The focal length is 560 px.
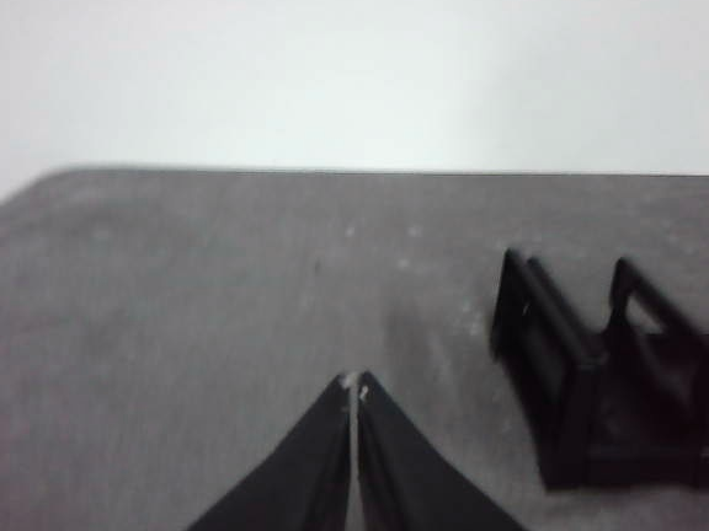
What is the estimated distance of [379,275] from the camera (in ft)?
1.536

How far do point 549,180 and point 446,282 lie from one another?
1.041ft

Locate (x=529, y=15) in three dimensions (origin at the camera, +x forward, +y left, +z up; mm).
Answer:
(635, -199, 285)

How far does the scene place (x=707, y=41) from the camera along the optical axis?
0.645 m

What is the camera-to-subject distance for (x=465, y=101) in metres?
0.681

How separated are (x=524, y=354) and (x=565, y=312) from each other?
5.2 cm

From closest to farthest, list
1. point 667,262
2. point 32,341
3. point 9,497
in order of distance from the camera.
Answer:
point 9,497
point 32,341
point 667,262

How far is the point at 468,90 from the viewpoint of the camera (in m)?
0.675

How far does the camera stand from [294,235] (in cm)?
53.6

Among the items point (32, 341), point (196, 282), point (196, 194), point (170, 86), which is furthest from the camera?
point (170, 86)

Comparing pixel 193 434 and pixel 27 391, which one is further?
pixel 27 391

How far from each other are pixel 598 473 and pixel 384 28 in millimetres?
533

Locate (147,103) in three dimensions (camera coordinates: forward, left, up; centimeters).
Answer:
(68.4, 25.4, 19.8)

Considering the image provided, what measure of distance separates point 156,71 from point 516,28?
16.69 inches

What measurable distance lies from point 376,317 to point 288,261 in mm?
115

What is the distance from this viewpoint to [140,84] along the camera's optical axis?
2.209 ft

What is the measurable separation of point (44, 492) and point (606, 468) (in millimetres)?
267

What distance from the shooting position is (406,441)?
0.091m

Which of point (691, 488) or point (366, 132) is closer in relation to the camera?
point (691, 488)

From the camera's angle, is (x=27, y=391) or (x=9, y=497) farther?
(x=27, y=391)

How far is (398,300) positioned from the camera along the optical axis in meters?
0.432

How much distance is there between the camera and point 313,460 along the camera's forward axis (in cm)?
8.6

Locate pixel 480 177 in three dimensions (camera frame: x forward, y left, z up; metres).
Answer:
(0.706, -0.160, 0.111)
